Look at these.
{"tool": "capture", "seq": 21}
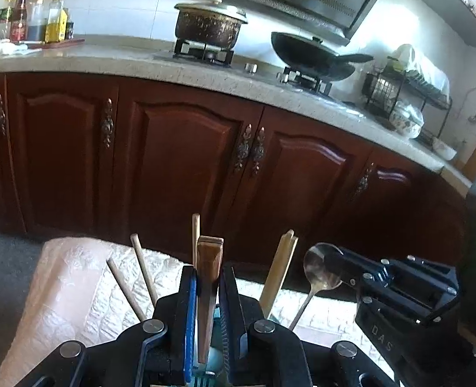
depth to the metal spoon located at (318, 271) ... 20.8 cm
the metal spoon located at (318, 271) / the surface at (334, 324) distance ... 24.6 cm
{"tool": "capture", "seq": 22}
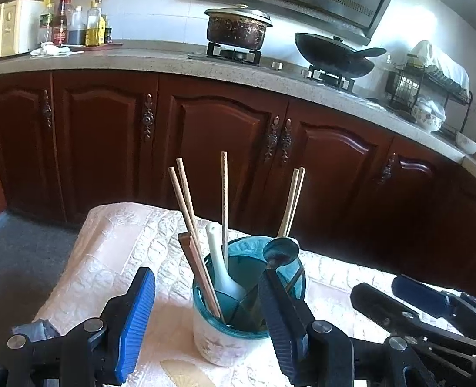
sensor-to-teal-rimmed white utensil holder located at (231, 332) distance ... 22.8 cm
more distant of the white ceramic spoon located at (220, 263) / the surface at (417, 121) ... The surface at (417, 121)
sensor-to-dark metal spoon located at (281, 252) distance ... 28.0 cm
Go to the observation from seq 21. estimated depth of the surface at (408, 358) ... 9.4 cm
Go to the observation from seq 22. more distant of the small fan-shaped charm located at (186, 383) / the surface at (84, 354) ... The small fan-shaped charm located at (186, 383)
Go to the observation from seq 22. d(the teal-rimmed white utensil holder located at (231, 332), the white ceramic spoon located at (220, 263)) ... 8.6 cm
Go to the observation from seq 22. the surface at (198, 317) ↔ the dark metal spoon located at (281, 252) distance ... 11.1 cm
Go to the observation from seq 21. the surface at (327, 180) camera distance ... 86.0 cm
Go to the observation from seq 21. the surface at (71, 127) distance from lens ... 66.7 cm
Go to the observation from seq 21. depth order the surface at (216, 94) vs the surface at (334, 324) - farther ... The surface at (216, 94)
